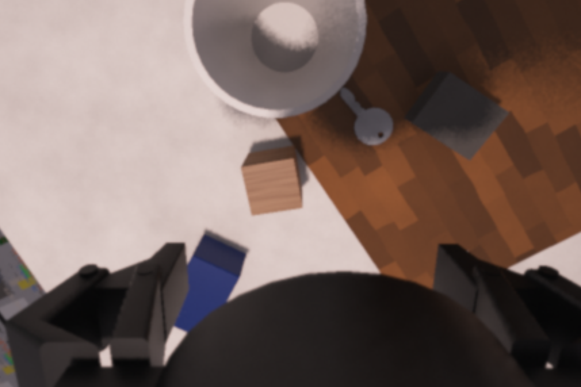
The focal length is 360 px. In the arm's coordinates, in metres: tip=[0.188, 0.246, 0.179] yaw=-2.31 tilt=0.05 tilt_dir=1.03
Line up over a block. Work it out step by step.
Block: at (272, 180)
Where the gripper would land: (305, 155)
Offset right in the picture ≈ -0.019 m
Offset up in the picture ≈ -0.007 m
Picture right, in the arm's axes = (cos(yaw), sin(yaw)) = (cos(-2.31), sin(-2.31)) = (-0.674, -0.739)
Picture up, in the arm's axes = (-sin(yaw), cos(yaw)) = (0.739, -0.674)
Move = offset right * picture right + offset up * picture up = -0.019 * (-0.674, -0.739) + (-0.007) * (0.739, -0.674) = (0.008, 0.019) m
Goal = tip + move = (0.188, 0.246) + (0.008, 0.019) = (0.196, 0.265) m
Distance to move = sqrt(0.008^2 + 0.019^2) = 0.021 m
Lined up already (within 0.02 m)? 0.021 >= 0.02, so no
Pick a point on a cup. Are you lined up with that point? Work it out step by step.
Cup: at (274, 20)
Where the gripper would land: (305, 155)
Offset right in the picture ≈ -0.021 m
Offset up in the picture ≈ 0.087 m
Picture right, in the arm's axes = (cos(yaw), sin(yaw)) = (cos(-2.31), sin(-2.31)) = (-0.674, -0.739)
Picture up, in the arm's axes = (-sin(yaw), cos(yaw)) = (0.739, -0.674)
Move = offset right * picture right + offset up * picture up = -0.021 * (-0.674, -0.739) + 0.087 * (0.739, -0.674) = (0.078, -0.043) m
Goal = tip + move = (0.188, 0.246) + (0.078, -0.043) = (0.266, 0.203) m
Distance to move = sqrt(0.078^2 + (-0.043)^2) = 0.089 m
Lined up (within 0.02 m)? 0.089 >= 0.02, so no
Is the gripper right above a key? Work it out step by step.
Key: at (369, 121)
Where the gripper would land: (305, 155)
Offset right in the picture ≈ 0.041 m
Offset up in the picture ≈ 0.025 m
Picture right, in the arm's axes = (cos(yaw), sin(yaw)) = (cos(-2.31), sin(-2.31)) = (-0.674, -0.739)
Picture up, in the arm's axes = (-sin(yaw), cos(yaw)) = (0.739, -0.674)
Move = offset right * picture right + offset up * picture up = 0.041 * (-0.674, -0.739) + 0.025 * (0.739, -0.674) = (-0.009, -0.047) m
Goal = tip + move = (0.188, 0.246) + (-0.009, -0.047) = (0.179, 0.199) m
Distance to move = sqrt((-0.009)^2 + (-0.047)^2) = 0.048 m
Lined up (within 0.02 m)? 0.048 >= 0.02, so no
